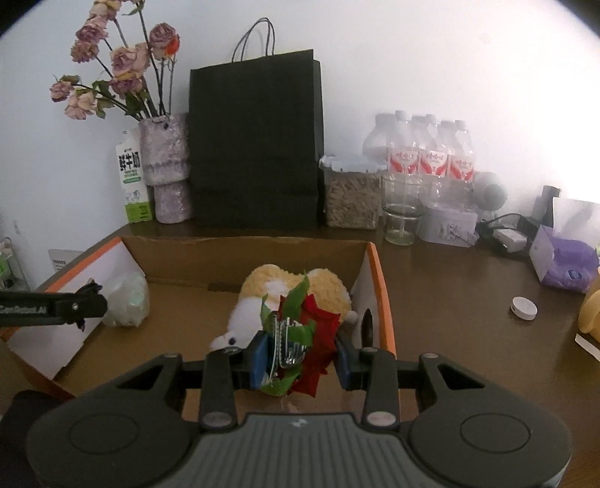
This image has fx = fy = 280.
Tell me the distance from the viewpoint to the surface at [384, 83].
453 millimetres
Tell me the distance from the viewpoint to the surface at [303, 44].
437 millimetres
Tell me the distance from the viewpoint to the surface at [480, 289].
330 millimetres
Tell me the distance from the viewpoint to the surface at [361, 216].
495 millimetres
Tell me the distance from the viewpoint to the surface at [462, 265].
390 millimetres
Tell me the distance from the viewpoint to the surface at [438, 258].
410 millimetres
